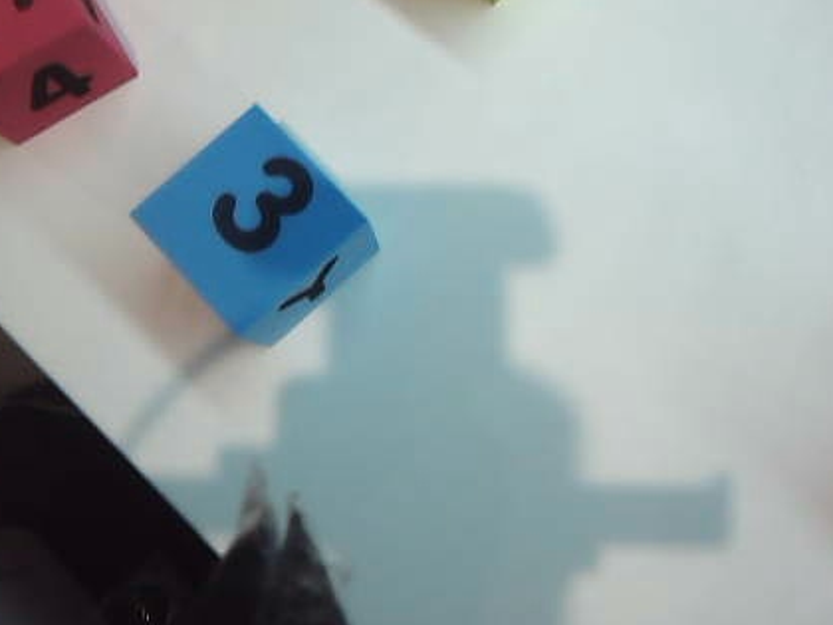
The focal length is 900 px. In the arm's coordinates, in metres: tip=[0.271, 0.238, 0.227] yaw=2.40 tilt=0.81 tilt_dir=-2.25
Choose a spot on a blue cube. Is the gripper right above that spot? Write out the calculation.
Blue cube: pixel (252, 219)
Going straight down, the gripper lands at: (386, 460)
Offset right in the image ~ -0.036 m
Offset up in the image ~ 0.067 m
Image right, in the arm's axes = (cos(yaw), sin(yaw)) = (cos(2.40), sin(2.40)) = (-0.737, 0.675)
Image up, in the arm's axes = (-sin(yaw), cos(yaw)) = (-0.675, -0.737)
Move = offset right * image right + offset up * image up = -0.036 * (-0.737, 0.675) + 0.067 * (-0.675, -0.737) = (-0.019, -0.074) m
Target = tip + move = (0.271, 0.238) + (-0.019, -0.074) = (0.252, 0.164) m
Length of the move = sqrt((-0.019)**2 + (-0.074)**2) = 0.076 m
Lined up (within 0.02 m)? 0.076 >= 0.02, so no
